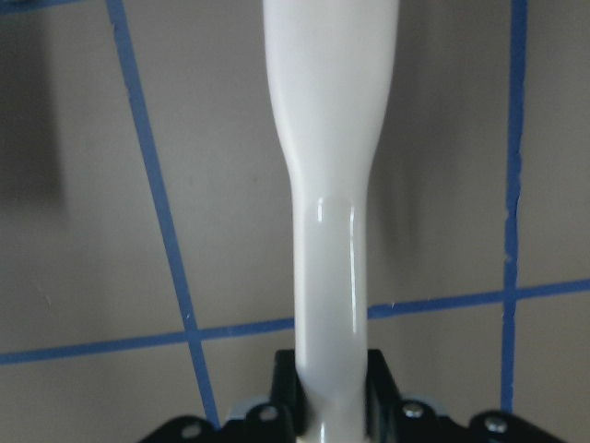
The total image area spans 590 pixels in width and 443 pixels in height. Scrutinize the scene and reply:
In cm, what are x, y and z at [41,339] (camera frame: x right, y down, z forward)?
(-20.0, 9.3, 32.8)

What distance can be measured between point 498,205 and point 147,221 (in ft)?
0.803

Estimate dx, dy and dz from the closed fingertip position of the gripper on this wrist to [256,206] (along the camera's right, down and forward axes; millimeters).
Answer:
(-41, -69, 135)

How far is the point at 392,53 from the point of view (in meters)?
0.143

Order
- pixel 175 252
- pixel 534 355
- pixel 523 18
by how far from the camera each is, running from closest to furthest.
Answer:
pixel 523 18 < pixel 175 252 < pixel 534 355

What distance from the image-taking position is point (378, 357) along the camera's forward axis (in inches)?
5.87

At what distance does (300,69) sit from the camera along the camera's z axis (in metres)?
0.135

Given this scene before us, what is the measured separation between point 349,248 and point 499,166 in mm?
195

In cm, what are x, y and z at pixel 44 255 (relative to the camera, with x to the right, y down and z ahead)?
(-18.4, 2.6, 30.6)

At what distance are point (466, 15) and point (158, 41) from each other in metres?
0.189

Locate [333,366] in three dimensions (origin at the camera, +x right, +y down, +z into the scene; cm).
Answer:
(1.1, 4.8, 13.8)

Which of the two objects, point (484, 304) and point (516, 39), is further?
point (484, 304)

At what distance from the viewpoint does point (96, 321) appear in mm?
323

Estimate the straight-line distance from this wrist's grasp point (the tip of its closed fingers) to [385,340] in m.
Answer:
0.181

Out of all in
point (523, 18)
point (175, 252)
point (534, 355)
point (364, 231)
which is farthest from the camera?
point (534, 355)

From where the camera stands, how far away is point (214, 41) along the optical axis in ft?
0.859

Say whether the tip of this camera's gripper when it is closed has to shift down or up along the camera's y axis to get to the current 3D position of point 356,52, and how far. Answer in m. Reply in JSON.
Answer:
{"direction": "up", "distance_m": 0.113}

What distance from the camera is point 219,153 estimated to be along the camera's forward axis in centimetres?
28.3

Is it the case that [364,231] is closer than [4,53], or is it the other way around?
[364,231]

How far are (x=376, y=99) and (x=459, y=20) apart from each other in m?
0.161

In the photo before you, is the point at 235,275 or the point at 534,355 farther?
the point at 534,355

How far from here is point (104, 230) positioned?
30.0 cm

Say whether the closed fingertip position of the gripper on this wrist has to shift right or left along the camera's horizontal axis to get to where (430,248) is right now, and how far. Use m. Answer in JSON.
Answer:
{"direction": "right", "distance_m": 0.083}

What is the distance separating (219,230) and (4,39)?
178 mm

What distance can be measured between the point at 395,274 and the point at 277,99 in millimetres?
203

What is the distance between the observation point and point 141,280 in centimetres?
31.2

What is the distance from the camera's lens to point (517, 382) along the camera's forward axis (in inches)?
13.45
